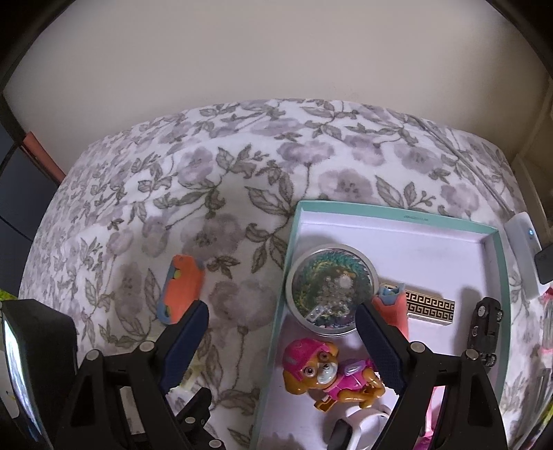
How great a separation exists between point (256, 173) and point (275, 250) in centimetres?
10.4

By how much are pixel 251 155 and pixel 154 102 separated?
388 mm

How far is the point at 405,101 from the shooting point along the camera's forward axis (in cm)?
27.0

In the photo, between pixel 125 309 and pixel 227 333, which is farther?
pixel 125 309

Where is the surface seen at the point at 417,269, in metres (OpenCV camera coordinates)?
(0.129, 0.024, 0.170)

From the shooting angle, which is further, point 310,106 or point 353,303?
point 310,106

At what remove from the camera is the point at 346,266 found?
0.153 meters

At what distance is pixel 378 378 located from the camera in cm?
12.1

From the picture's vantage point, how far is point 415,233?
183mm

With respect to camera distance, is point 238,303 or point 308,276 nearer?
point 308,276

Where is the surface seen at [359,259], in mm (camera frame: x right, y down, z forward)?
(60, 11, 152)

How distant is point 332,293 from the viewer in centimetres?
14.8

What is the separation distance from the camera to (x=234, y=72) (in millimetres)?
303

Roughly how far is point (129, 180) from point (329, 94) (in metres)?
0.394

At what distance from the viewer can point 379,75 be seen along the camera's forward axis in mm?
247

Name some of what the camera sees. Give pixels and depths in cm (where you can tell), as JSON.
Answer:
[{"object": "gold-patterned black bar", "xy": [430, 306], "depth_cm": 14.0}, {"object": "small black toy car", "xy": [486, 329]}, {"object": "clear lid", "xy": [330, 291]}, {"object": "box", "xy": [397, 211], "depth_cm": 17.1}, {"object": "blue light", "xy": [531, 232]}]

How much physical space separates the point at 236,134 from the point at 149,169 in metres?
0.163

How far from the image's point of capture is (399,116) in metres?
0.269
